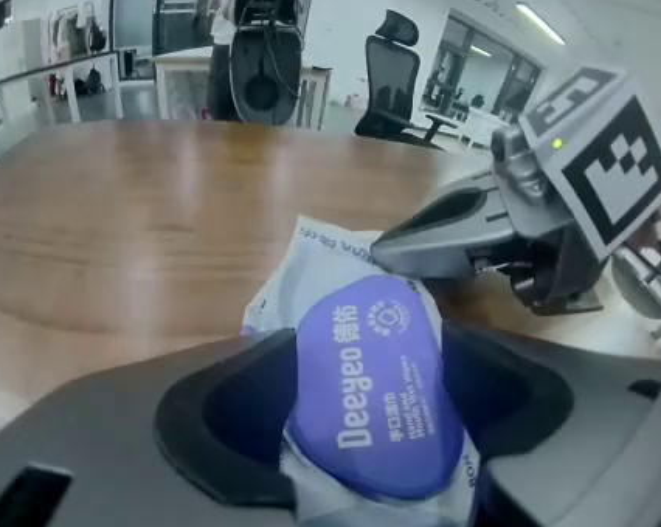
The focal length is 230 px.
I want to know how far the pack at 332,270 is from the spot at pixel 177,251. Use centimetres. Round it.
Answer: 13 cm.
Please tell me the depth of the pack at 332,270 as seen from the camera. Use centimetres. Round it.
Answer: 16 cm.
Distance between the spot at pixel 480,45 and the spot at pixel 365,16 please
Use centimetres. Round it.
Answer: 239 cm.
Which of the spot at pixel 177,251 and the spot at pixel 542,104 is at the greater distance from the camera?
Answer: The spot at pixel 177,251.
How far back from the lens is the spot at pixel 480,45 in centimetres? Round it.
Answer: 259 cm.
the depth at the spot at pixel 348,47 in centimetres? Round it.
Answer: 254 cm.
